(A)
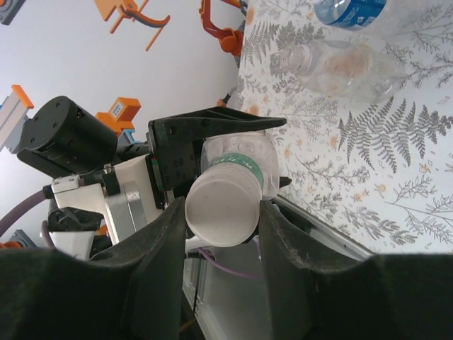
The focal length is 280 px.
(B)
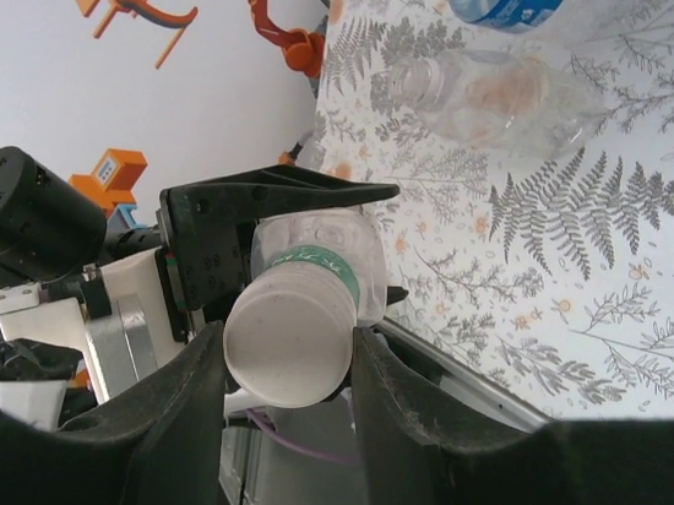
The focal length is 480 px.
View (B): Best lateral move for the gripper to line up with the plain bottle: right.
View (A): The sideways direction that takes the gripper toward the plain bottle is right.
